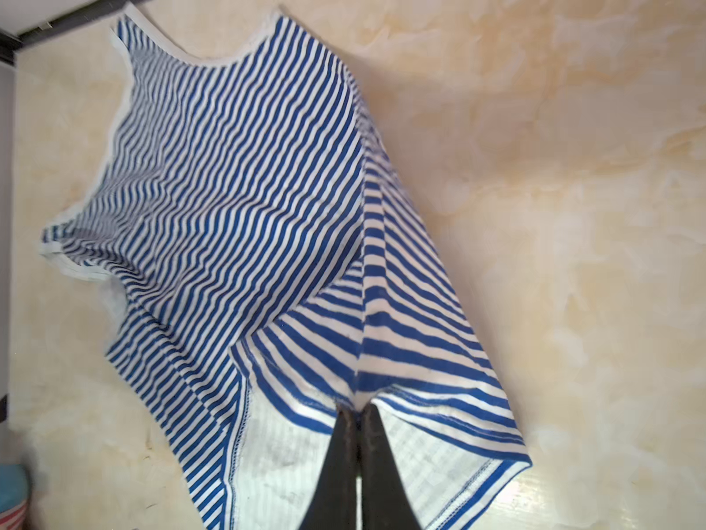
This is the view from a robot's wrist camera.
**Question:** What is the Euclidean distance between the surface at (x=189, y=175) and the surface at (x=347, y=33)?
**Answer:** Approx. 202 millimeters.

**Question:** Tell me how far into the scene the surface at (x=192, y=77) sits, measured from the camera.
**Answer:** Approx. 311 millimeters.

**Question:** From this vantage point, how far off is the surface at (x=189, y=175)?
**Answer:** Approx. 313 millimeters.

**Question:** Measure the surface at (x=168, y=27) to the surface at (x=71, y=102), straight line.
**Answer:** Approx. 186 millimeters.

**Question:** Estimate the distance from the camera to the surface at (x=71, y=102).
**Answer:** Approx. 395 millimeters.

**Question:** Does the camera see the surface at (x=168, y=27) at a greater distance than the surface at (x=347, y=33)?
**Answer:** Yes.

